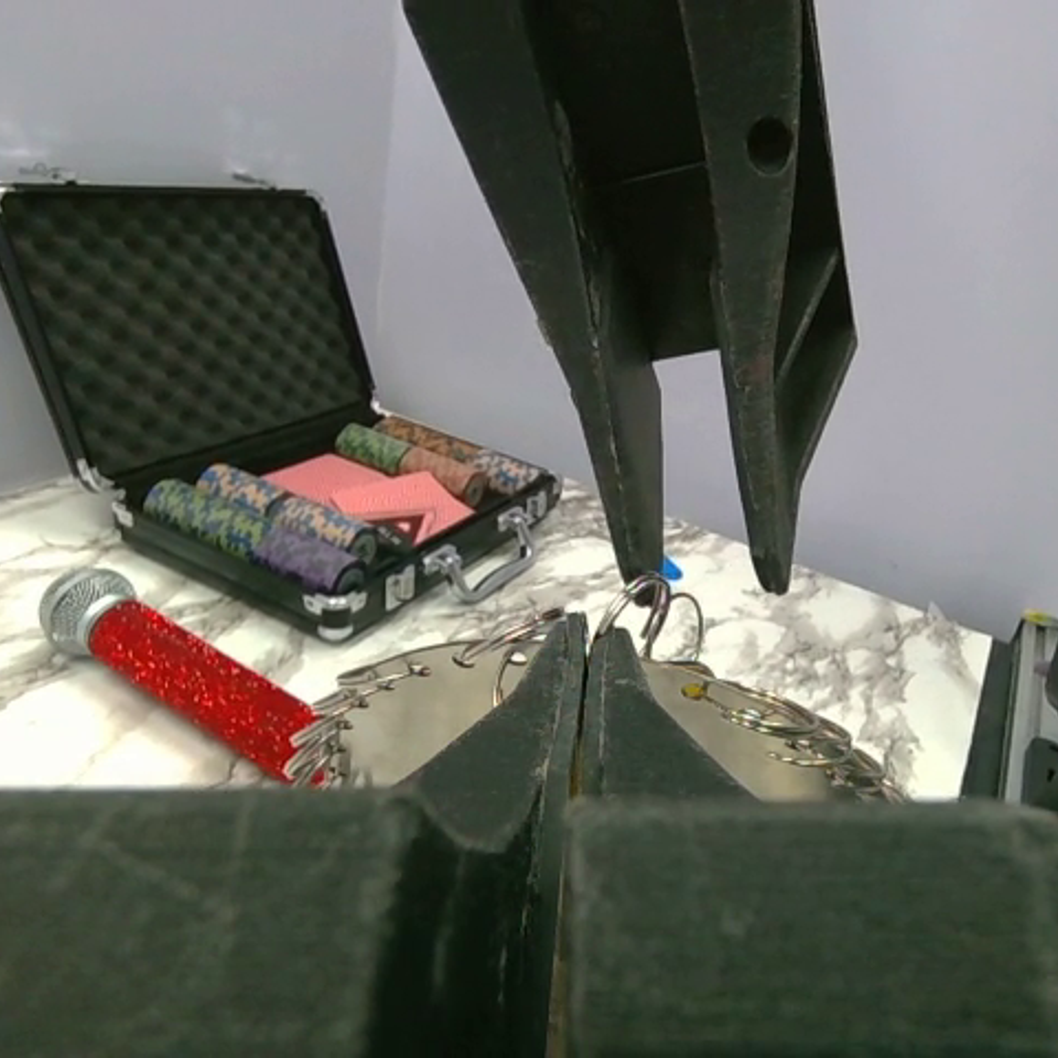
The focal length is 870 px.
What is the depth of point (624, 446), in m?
0.169
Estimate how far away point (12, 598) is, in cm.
53.8
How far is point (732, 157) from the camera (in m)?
0.152
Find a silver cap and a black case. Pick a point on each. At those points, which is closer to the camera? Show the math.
Silver cap: pixel (78, 596), depth ≈ 48.0 cm
Black case: pixel (186, 314), depth ≈ 67.5 cm
Compare the depths: 48.0 < 67.5
Closer: silver cap
